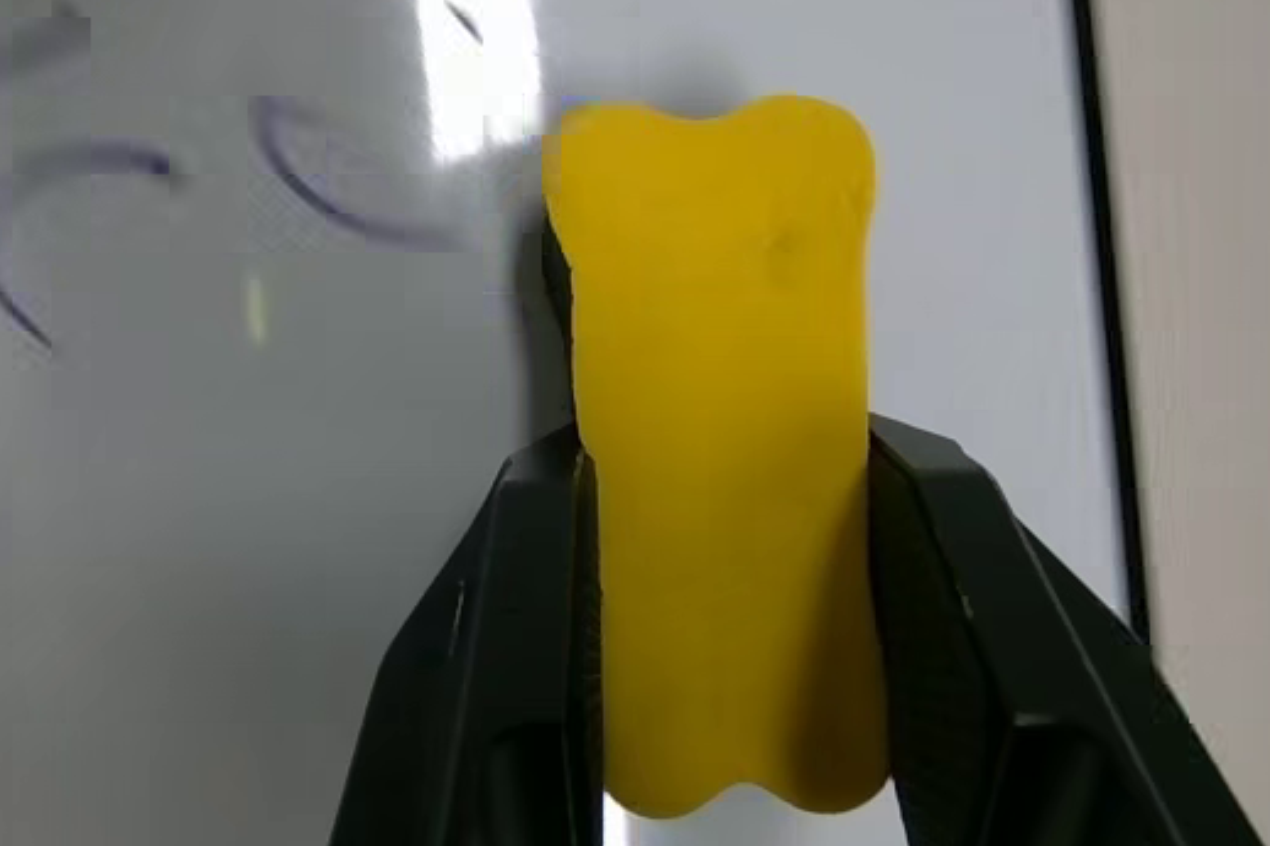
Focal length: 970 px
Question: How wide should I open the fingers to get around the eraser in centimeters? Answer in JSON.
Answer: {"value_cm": 2.5}

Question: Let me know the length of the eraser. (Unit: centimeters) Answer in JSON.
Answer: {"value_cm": 6.1}

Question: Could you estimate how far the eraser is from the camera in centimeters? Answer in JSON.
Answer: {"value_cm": 8.8}

